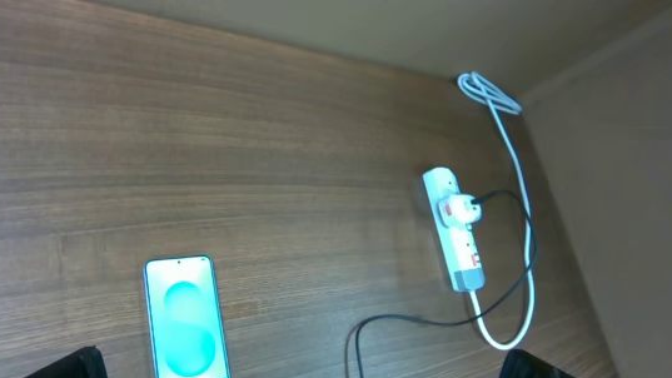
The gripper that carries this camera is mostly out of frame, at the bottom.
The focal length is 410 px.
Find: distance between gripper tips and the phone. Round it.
The separation between the fingertips and the phone measures 34cm.
